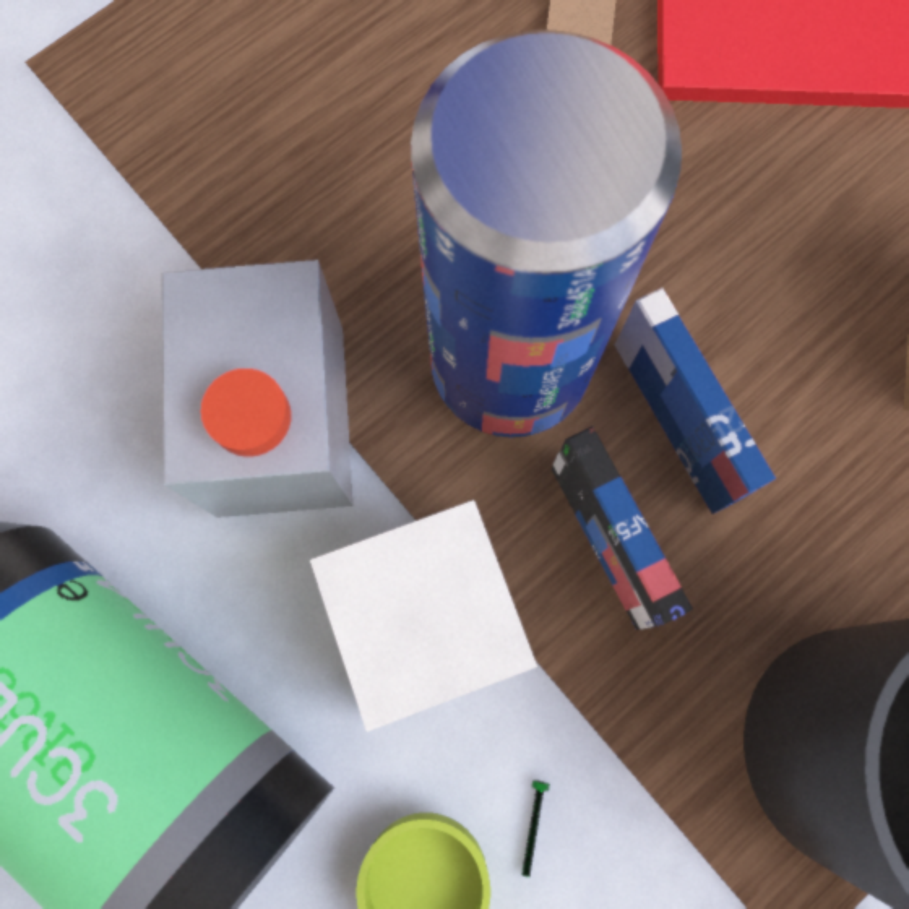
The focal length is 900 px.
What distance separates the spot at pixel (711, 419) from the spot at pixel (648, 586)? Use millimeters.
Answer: 52 millimetres
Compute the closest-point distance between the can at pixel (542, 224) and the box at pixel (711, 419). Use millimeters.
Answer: 9 millimetres
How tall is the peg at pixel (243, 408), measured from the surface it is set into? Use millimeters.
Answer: 9 millimetres
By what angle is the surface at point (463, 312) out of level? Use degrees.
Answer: 90°
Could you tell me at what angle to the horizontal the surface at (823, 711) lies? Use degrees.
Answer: 89°
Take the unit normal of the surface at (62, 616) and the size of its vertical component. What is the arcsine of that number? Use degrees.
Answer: 42°
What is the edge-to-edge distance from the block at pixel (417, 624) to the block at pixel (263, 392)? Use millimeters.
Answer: 20 millimetres
